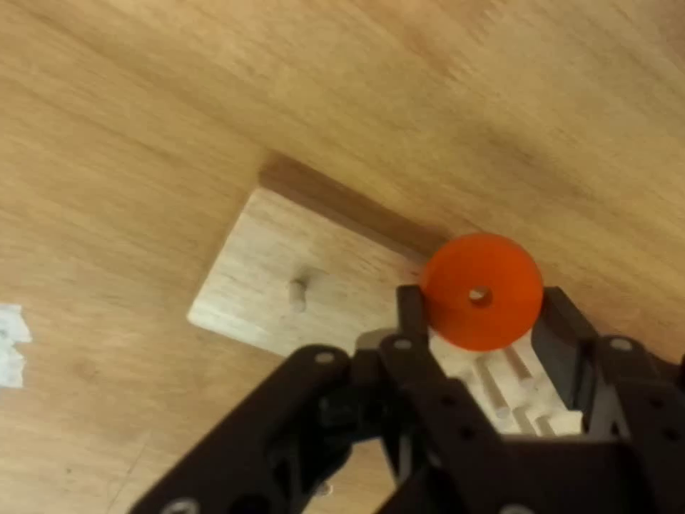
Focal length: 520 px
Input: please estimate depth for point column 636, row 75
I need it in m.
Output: Estimated at 0.168 metres.
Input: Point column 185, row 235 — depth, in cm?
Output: Roughly 17.5 centimetres from the viewpoint.
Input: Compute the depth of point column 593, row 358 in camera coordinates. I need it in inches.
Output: 4.7 inches.
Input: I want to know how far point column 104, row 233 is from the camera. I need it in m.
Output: Point column 104, row 233 sits about 0.172 metres away.
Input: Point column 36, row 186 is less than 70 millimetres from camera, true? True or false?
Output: False
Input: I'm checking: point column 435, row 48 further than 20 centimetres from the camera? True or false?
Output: False
